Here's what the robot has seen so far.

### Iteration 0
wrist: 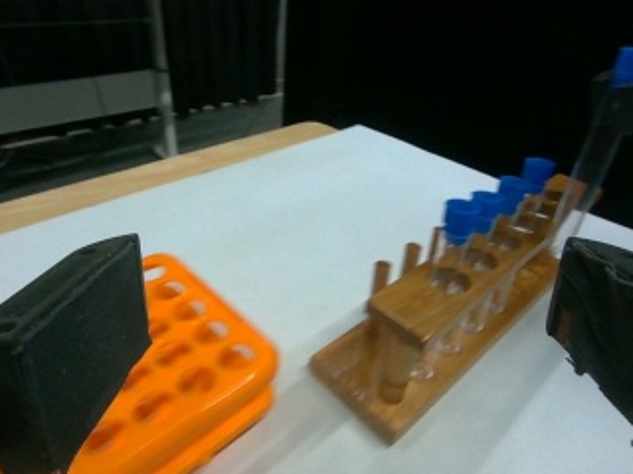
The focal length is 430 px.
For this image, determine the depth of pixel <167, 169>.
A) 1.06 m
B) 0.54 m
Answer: B
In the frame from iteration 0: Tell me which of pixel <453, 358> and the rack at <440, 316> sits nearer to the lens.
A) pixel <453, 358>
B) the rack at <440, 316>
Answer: B
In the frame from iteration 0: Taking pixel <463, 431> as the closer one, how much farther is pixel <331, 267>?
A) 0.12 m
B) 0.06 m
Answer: A

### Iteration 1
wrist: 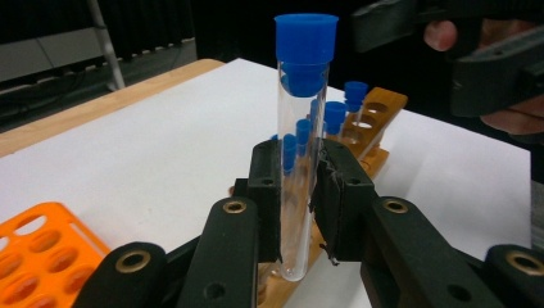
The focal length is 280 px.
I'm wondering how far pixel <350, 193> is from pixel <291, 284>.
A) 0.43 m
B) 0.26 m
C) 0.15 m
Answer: C
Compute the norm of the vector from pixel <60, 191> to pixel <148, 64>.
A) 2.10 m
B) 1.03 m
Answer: A
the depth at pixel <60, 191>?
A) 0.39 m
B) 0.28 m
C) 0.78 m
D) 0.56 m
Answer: B
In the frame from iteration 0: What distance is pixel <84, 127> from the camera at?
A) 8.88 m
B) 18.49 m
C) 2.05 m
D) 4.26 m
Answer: C

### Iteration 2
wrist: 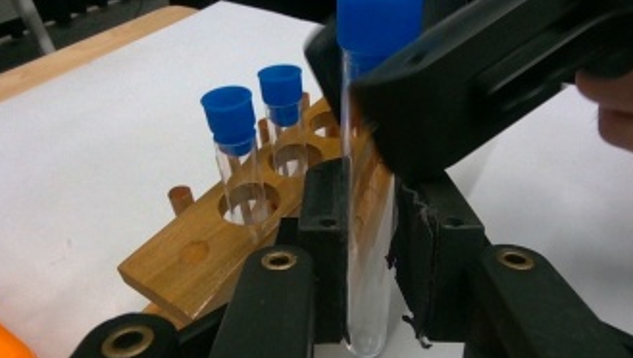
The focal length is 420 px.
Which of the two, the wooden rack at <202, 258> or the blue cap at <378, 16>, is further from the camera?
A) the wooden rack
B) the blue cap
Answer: A
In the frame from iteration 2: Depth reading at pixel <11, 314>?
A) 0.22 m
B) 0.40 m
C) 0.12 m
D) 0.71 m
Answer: A
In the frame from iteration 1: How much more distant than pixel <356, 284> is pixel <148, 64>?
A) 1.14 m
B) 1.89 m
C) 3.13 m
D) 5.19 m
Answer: B
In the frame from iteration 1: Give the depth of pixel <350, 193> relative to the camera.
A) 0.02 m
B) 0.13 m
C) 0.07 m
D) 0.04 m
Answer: C
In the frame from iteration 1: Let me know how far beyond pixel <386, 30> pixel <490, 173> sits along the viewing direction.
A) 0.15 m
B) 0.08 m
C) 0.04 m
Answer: A
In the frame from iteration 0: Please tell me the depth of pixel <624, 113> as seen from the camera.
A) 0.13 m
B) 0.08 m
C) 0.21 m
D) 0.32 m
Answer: C
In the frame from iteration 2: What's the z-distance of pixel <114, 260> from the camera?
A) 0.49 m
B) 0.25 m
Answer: B
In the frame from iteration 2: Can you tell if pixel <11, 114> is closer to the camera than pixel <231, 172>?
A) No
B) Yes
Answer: A
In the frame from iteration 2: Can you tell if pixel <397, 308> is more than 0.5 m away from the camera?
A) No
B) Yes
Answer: A
